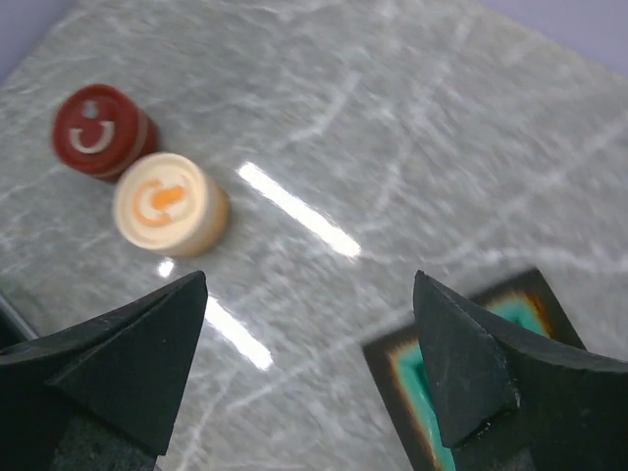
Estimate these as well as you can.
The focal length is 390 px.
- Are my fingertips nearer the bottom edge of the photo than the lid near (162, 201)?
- yes
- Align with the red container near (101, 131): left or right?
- left
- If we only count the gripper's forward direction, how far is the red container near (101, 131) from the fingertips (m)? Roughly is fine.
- approximately 0.32 meters
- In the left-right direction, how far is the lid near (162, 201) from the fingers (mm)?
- 178 millimeters left
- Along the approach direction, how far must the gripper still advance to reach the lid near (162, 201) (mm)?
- approximately 227 millimeters
